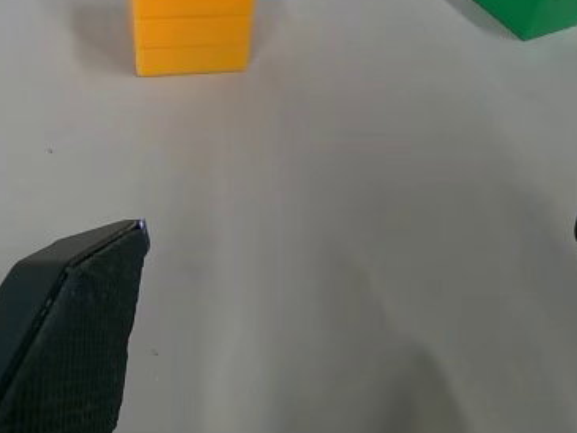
Q: Estimate how far the spot at pixel column 13, row 160 lies from the spot at pixel column 299, row 259 in the physical scene.
A: 71 mm
Q: I'm wondering how far the spot at pixel column 381, row 209 is from the spot at pixel column 184, row 252.
A: 48 mm
Q: What's the depth to the spot at pixel column 544, row 136?
A: 177 mm
Q: What's the camera depth reading for the spot at pixel column 22, row 220?
A: 137 mm
Q: How far into the scene is the spot at pixel column 184, row 252, counting from the camera?
A: 137 mm
Q: Is the separation between the spot at pixel column 299, row 259 and the camera under 200 mm?
A: yes
Q: Give me the depth of the spot at pixel column 381, row 209.
A: 151 mm
